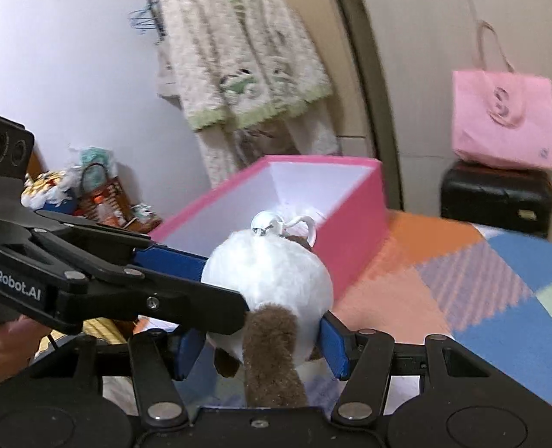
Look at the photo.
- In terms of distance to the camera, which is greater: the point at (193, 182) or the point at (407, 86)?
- When the point at (193, 182) and the point at (407, 86) are compared by camera distance, the farther is the point at (193, 182).
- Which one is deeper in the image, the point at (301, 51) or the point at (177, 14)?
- Of the point at (177, 14) and the point at (301, 51), the more remote from the camera is the point at (301, 51).
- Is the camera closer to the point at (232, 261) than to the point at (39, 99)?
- Yes
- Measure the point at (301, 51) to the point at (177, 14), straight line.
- The distance separating the point at (301, 51) and the point at (177, 14) is roughly 453 mm.
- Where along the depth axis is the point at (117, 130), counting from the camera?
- The point at (117, 130) has a depth from the camera of 1327 mm.
